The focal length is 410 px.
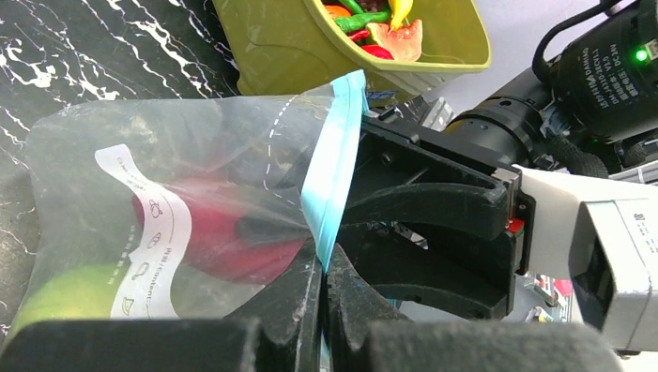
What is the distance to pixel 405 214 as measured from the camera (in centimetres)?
16.9

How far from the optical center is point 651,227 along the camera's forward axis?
14.0 cm

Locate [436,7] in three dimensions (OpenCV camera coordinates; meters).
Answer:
(0.175, -0.290, 0.660)

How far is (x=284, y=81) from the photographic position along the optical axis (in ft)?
1.427

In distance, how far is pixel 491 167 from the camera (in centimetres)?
16.7

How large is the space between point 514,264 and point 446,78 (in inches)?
16.40

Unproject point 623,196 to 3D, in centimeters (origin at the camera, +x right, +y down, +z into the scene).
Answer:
(11.1, 0.4, 15.2)

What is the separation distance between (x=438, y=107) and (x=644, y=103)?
64.9 centimetres

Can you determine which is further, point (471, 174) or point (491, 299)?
point (491, 299)

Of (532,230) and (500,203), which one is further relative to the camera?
(532,230)

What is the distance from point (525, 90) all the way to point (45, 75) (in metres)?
0.375

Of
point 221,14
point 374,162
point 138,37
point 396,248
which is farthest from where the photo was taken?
point 221,14

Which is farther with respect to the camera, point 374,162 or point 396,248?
point 396,248

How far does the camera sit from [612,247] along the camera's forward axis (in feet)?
0.449

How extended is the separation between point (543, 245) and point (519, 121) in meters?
0.068

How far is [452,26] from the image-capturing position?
2.130ft

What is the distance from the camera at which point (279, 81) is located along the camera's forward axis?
0.439 m

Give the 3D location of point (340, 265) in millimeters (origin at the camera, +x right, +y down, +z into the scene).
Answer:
(3, 22, 109)

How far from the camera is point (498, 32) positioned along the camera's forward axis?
692mm

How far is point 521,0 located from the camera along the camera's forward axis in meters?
0.650

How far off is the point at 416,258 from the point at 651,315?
103 millimetres

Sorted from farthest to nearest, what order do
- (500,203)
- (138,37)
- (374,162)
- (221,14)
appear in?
(221,14), (138,37), (374,162), (500,203)

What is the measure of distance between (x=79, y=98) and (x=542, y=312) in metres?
0.801
